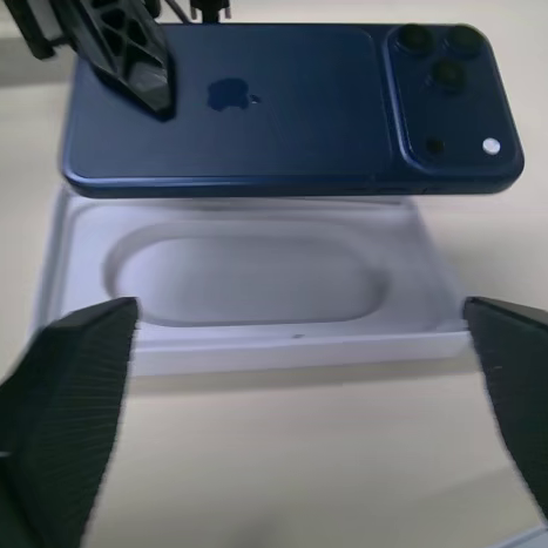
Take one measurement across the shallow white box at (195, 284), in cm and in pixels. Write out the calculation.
True span ≈ 18.8 cm
Edge pixels: (42, 281), (459, 291)
Apparent span = √((459 - 42)² + (291 - 281)²) = 417 px
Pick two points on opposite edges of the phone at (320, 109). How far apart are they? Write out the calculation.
True span ≈ 15.7 cm
Edge pixels: (68, 112), (508, 108)
Apparent span = √((508 - 68)² + (112 - 108)²) = 440 px
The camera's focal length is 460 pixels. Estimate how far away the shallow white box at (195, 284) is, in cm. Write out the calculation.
Distance = focal length × true span / apparent span = 460 × 18.8 / 417 = 20.7 cm
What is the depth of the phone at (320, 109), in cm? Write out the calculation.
Distance = focal length × true span / apparent span = 460 × 15.7 / 440 = 16.4 cm
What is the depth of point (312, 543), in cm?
14.6
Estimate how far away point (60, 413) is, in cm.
6.3
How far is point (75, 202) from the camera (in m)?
0.23
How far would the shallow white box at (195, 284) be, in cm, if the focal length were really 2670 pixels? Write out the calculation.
Distance = focal length × true span / apparent span = 2670 × 18.8 / 417 = 120.4 cm
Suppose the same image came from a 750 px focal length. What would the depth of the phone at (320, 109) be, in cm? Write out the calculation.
Distance = focal length × true span / apparent span = 750 × 15.7 / 440 = 26.8 cm
